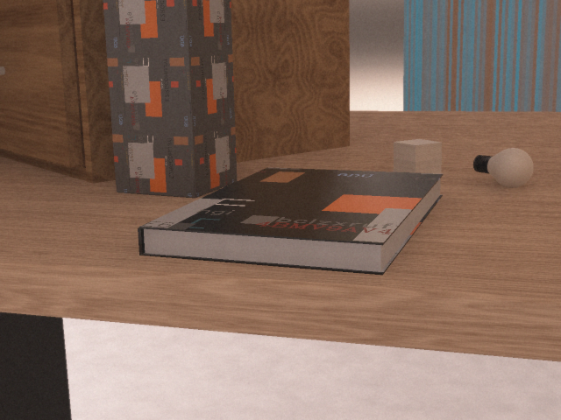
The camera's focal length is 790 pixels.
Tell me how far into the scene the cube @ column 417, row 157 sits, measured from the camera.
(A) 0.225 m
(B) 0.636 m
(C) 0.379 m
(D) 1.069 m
B
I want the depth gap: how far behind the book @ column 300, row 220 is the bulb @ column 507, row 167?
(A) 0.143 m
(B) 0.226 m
A
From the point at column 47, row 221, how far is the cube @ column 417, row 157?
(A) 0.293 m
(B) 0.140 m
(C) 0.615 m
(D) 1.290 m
A
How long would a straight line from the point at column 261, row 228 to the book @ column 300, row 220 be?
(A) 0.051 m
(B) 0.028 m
B
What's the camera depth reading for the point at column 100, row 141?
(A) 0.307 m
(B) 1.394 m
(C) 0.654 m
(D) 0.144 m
C
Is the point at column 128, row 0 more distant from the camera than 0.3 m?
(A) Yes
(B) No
A
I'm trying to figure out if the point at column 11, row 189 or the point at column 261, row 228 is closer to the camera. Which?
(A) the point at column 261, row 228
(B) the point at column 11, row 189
A
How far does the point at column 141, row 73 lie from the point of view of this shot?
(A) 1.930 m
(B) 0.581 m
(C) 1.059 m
B
